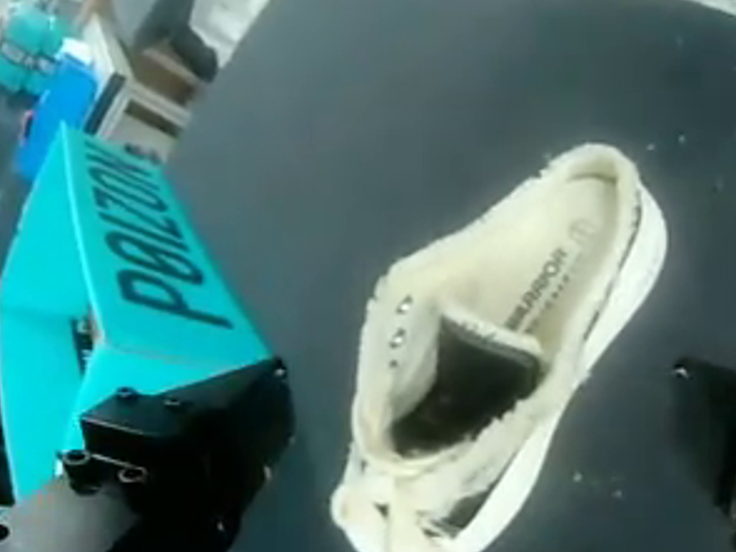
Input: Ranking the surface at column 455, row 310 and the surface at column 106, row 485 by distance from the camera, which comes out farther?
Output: the surface at column 455, row 310
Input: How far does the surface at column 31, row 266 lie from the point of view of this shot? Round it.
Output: 62 cm
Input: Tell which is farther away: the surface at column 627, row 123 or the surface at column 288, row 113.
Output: the surface at column 288, row 113
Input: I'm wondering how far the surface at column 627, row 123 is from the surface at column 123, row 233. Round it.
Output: 41 cm
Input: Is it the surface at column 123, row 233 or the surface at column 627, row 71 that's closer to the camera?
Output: the surface at column 627, row 71
